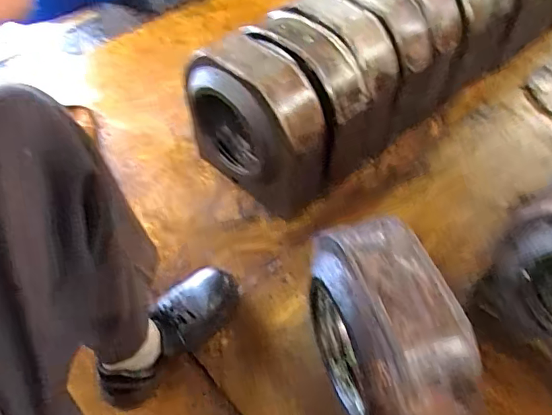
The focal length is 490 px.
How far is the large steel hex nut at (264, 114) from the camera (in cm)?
95.6
